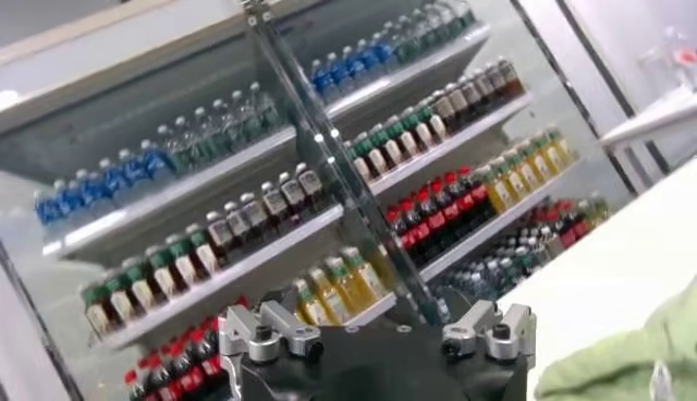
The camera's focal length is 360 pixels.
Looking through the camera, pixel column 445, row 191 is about 1.41 metres away.
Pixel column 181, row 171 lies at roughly 1.29 metres from the camera.
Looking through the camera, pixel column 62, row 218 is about 1.16 metres away.
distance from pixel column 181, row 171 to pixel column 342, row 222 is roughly 0.62 metres
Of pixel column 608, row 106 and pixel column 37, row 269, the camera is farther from pixel column 608, row 106.
